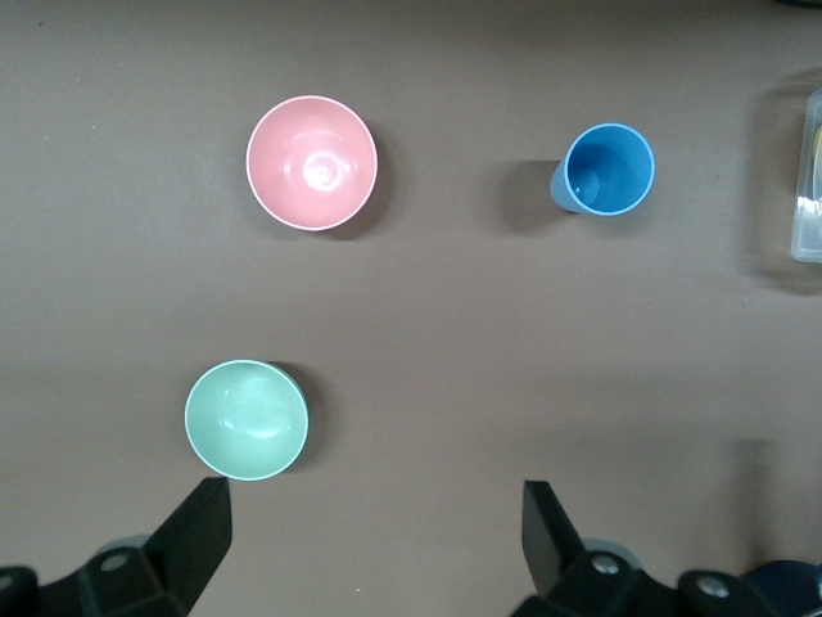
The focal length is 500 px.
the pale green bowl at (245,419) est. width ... 13.3cm
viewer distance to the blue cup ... 52.8cm
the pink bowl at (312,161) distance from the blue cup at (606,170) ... 31.9cm
